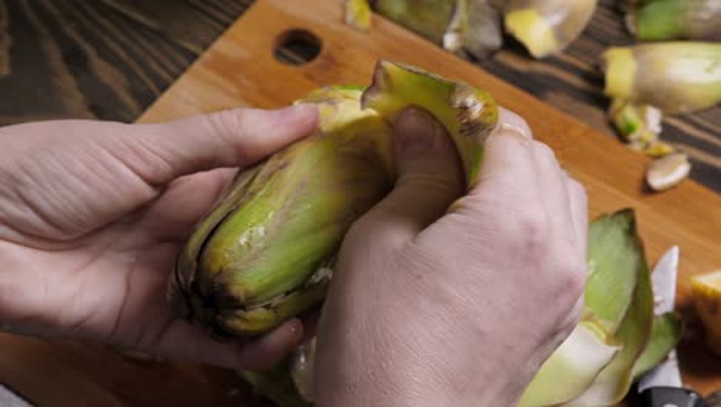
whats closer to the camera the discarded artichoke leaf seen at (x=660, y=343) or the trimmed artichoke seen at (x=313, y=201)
the trimmed artichoke

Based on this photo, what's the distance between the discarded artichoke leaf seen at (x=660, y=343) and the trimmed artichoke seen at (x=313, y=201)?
160 millimetres

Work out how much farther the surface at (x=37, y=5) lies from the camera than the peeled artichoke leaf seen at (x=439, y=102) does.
215 millimetres

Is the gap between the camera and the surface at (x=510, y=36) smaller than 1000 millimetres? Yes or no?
yes

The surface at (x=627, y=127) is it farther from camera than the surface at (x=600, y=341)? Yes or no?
yes

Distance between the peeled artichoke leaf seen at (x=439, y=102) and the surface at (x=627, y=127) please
184 millimetres

